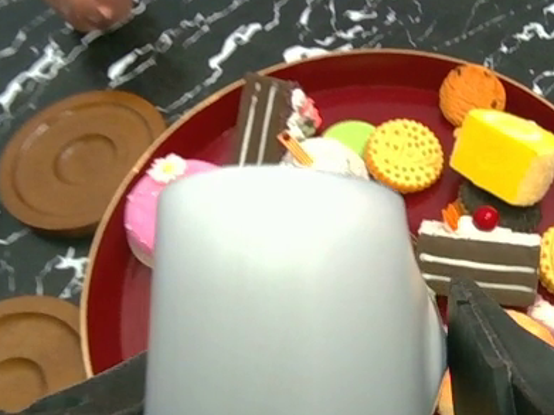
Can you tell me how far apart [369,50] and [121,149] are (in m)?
0.173

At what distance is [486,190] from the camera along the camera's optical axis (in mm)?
333

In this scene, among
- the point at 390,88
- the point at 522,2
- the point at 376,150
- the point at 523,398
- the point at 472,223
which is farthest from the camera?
the point at 522,2

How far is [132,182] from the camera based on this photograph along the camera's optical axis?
15.00 inches

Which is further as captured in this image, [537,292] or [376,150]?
[376,150]

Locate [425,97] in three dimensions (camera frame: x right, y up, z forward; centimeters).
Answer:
(10.0, 7.4, 40.4)

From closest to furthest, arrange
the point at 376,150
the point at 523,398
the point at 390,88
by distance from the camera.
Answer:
the point at 523,398 < the point at 376,150 < the point at 390,88

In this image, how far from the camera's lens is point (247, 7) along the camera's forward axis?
1.602 feet

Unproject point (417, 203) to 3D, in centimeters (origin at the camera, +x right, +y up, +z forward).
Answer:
(8.5, 0.3, 36.2)

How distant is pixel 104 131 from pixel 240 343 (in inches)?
15.05

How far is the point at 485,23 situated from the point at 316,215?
0.412 m

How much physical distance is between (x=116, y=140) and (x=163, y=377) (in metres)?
0.366

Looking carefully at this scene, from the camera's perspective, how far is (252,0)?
491mm

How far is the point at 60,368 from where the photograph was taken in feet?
1.141

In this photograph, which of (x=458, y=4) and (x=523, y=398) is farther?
(x=458, y=4)

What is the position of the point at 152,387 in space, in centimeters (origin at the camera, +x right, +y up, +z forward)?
(-1.4, -2.2, 7.7)

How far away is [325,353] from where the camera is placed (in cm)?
7.1

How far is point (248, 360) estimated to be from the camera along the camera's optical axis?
0.231ft

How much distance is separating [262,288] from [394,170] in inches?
11.67

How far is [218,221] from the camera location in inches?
2.97

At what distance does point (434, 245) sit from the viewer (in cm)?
30.6
